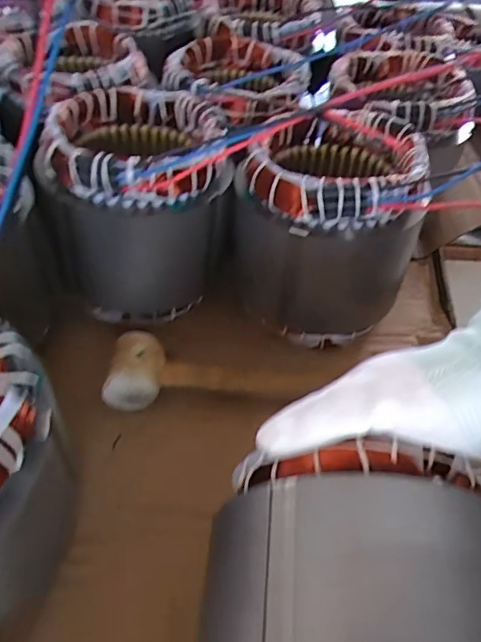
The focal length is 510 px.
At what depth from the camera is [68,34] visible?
0.526 metres

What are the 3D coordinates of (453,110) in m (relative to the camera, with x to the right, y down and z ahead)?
(0.190, -0.187, 0.452)

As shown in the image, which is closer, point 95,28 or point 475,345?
point 475,345

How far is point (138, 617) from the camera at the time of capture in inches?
12.29

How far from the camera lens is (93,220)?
1.229 ft

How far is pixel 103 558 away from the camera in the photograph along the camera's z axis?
0.334 meters

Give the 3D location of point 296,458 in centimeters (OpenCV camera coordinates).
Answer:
(2.6, 6.4, 23.8)

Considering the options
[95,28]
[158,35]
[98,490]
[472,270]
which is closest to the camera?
[98,490]

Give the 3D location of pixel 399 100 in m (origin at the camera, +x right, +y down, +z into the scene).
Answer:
(0.137, -0.190, 0.439)

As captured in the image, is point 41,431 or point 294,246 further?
point 294,246

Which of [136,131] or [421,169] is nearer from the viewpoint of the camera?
[421,169]

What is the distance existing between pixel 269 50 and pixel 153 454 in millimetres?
418

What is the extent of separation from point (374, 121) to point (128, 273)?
9.29 inches

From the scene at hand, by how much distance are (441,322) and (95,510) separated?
0.343 meters

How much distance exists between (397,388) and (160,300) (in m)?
0.257

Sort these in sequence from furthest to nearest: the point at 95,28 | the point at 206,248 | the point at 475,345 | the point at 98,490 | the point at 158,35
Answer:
the point at 158,35, the point at 95,28, the point at 206,248, the point at 98,490, the point at 475,345

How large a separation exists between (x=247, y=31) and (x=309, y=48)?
97mm

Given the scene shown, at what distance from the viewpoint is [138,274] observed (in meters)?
0.415

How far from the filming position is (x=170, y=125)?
0.450 m

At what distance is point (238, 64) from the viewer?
0.546 metres

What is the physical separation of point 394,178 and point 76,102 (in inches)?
10.03

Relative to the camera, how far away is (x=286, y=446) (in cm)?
23.8

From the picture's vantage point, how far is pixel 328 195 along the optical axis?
13.59 inches
